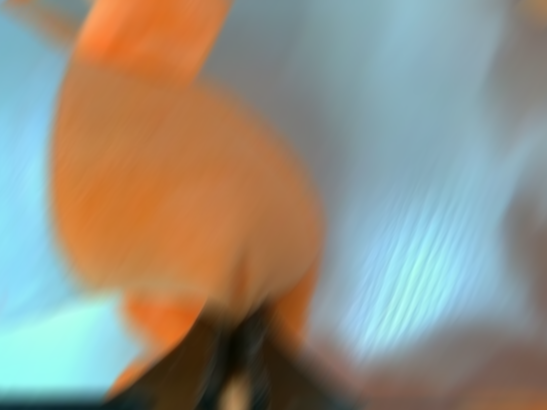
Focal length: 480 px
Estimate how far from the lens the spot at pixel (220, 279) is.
121 mm

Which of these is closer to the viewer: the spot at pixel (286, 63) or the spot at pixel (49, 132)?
The spot at pixel (49, 132)

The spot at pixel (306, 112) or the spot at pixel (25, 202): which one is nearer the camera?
The spot at pixel (25, 202)

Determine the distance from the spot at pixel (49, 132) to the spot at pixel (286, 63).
112 mm

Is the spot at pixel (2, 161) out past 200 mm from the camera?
No

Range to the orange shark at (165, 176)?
122 mm

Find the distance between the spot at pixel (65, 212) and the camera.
118 mm

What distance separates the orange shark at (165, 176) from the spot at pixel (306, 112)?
97 mm

